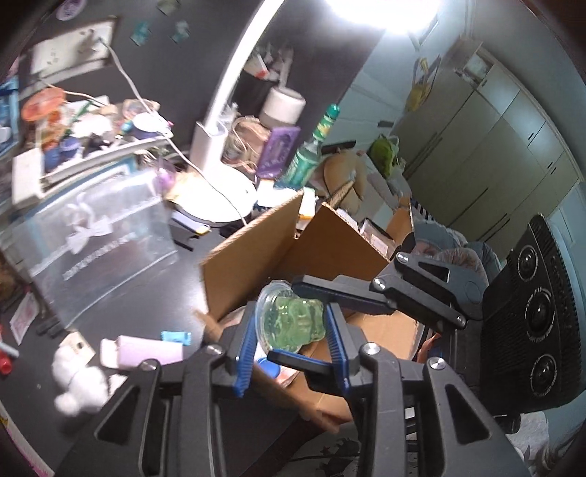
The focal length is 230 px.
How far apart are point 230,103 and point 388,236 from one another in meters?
0.491

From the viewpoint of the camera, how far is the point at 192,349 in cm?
25.9

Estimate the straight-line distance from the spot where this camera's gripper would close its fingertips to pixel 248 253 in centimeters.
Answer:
9.9

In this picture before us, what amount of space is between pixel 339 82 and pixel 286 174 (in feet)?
0.848

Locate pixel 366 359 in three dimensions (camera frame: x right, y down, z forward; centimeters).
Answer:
(2.9, 4.3, 7.7)

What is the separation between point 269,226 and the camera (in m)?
0.221

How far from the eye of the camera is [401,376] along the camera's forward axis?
6.4cm

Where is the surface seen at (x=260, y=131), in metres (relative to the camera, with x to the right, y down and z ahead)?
(-0.072, -0.265, 0.459)

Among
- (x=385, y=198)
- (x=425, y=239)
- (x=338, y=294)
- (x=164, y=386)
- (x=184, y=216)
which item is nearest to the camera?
(x=164, y=386)

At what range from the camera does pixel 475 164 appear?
5.590 ft

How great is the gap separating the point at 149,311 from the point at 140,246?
0.303 ft

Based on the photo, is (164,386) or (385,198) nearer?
(164,386)

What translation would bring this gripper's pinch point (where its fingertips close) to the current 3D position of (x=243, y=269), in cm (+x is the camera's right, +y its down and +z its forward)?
(-5.1, -1.2, 9.8)

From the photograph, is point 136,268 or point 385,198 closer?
point 136,268

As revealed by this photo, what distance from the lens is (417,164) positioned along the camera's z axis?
7.104 ft

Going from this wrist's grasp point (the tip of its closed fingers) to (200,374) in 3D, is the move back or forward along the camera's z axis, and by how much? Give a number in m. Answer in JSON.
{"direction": "back", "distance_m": 0.064}

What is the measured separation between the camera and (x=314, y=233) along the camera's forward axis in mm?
275

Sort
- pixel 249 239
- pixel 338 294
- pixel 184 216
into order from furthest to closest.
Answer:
pixel 184 216, pixel 249 239, pixel 338 294

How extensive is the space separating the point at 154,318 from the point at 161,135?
0.251 meters

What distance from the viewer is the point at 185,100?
0.371 m

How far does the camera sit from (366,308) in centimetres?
11.1

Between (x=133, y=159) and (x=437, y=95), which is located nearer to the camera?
(x=133, y=159)

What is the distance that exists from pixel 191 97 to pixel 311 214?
1.232 feet

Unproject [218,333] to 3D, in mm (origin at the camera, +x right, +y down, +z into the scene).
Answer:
(-46, 53, 128)

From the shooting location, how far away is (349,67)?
14.49 inches

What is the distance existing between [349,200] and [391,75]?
0.764 metres

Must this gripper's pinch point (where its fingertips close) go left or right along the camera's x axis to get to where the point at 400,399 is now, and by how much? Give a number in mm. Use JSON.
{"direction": "right", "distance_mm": 34}
